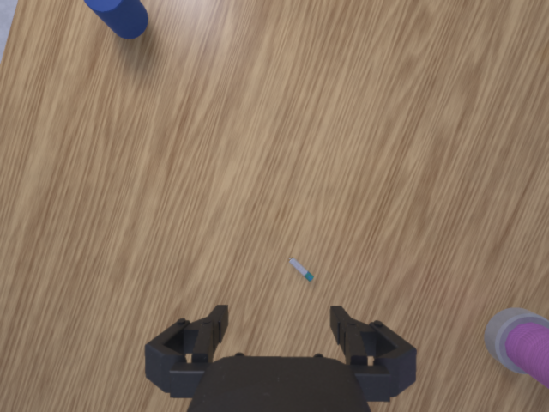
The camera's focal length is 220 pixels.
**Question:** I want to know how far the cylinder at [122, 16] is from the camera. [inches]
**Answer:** About 11.6 inches.

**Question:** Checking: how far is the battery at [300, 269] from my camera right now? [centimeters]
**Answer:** Roughly 32.8 centimeters from the viewpoint.

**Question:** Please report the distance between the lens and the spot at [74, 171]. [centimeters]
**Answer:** 34.3 centimeters from the camera.

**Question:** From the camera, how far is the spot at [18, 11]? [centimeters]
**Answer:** Maybe 33.5 centimeters.

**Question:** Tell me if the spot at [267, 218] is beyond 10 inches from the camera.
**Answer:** yes

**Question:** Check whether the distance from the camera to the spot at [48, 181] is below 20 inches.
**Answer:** yes

